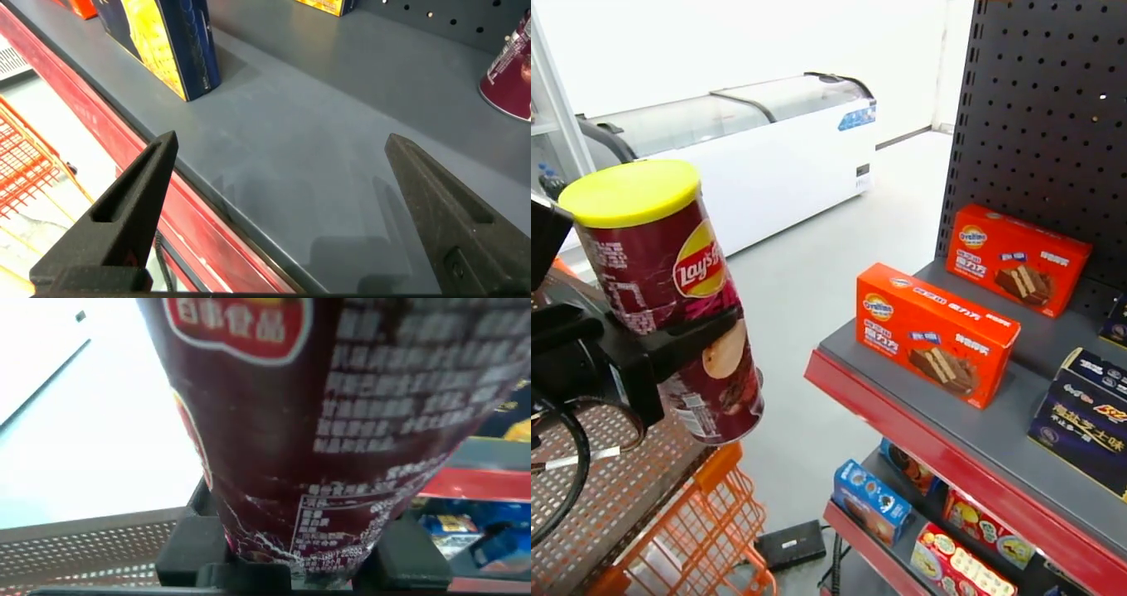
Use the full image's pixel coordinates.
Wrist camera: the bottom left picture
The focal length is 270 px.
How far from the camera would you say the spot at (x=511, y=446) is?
363 mm
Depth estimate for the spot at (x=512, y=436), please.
365 mm
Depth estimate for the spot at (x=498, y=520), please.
380 mm
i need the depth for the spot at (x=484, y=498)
341 mm
